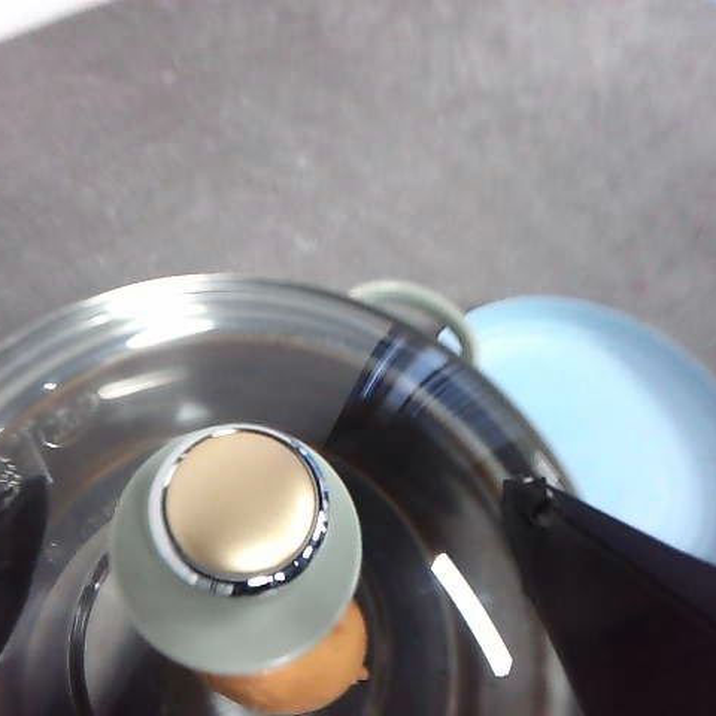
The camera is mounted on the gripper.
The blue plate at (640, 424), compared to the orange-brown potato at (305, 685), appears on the right side in the image.
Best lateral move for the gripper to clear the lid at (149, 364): right.
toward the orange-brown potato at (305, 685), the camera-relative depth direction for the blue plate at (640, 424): closer
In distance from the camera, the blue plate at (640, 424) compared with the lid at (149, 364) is farther.
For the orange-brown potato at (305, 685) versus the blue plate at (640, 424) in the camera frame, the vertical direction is down.
